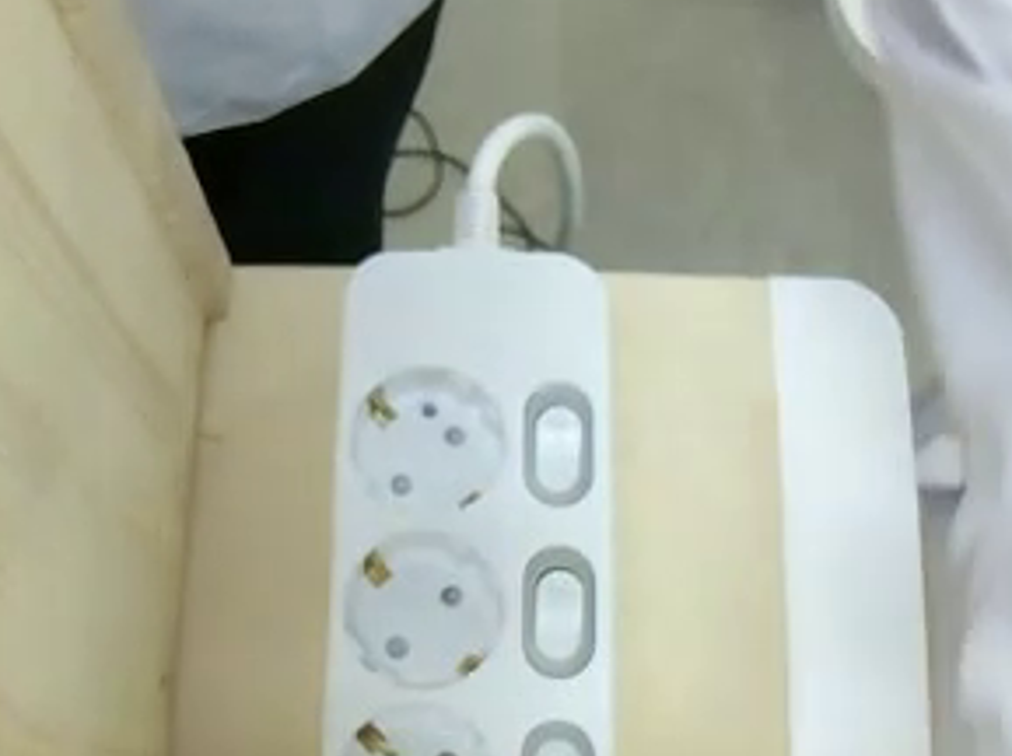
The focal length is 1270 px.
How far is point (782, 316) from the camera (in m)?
0.360
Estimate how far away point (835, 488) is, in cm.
34.7
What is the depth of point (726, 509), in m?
0.346
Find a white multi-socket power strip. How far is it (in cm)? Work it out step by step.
Pixel: (474, 607)
Edge pixels: (330, 601), (611, 601)
Apparent size = 611 - 330 = 281 px
Physical size ~ 6.7 cm
Distance from the camera = focal length * physical size / apparent size = 1270 * 6.7 / 281 = 30.3 cm
